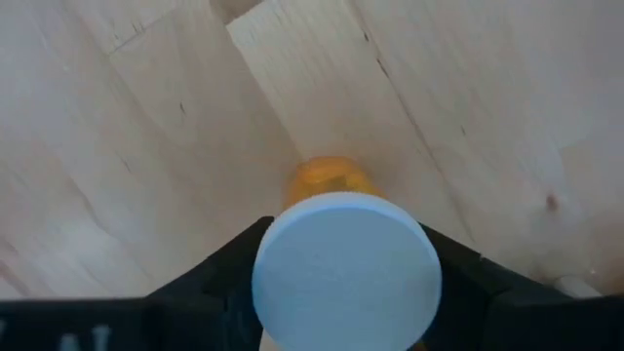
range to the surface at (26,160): 0.137 m.
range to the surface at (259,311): 0.069 m.
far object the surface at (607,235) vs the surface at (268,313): The surface at (607,235).
